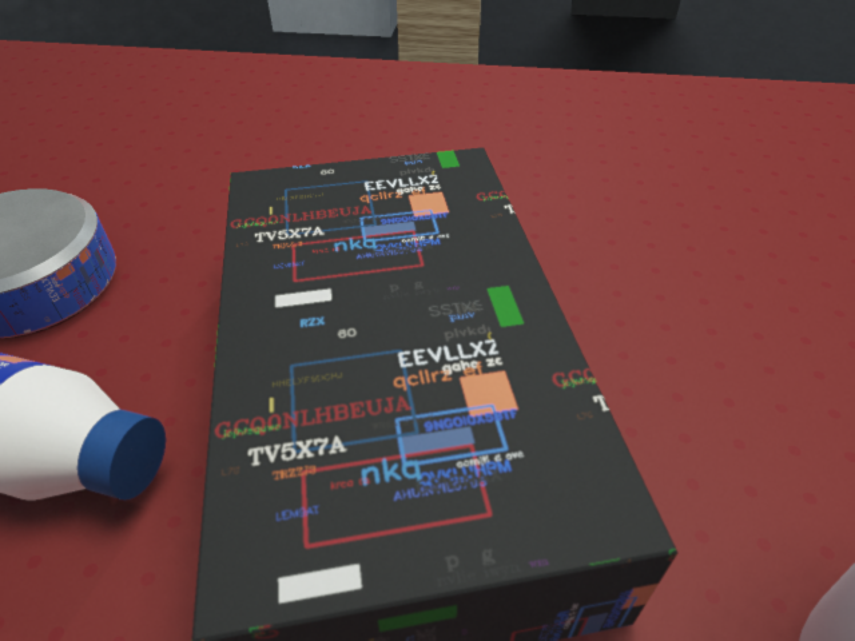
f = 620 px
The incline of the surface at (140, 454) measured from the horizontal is 90°.
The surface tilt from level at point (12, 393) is 1°.
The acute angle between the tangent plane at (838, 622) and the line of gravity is 2°.
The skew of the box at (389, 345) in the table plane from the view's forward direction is 10°.
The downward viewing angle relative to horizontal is 45°.
